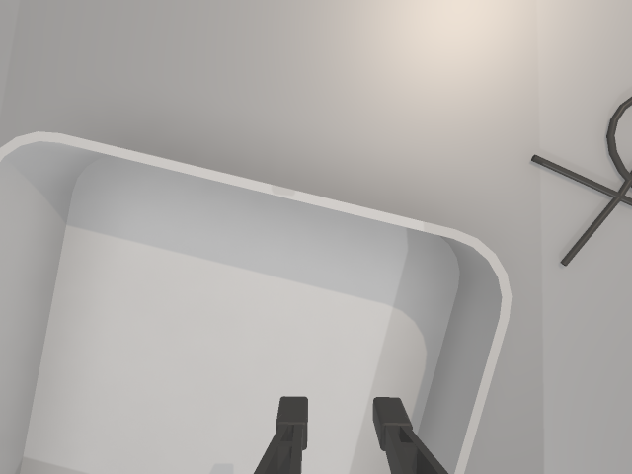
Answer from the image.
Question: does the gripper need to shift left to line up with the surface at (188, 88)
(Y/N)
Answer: Y

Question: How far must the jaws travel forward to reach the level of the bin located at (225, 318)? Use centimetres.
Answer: Something like 10.8 centimetres.

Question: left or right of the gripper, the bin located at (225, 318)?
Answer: My answer: left.

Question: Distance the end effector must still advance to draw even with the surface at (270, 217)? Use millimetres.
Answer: Estimated 107 millimetres.

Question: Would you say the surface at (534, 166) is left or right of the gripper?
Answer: Confirmed: right.

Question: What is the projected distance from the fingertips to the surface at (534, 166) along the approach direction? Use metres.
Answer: Roughly 0.103 metres ahead of the tips.

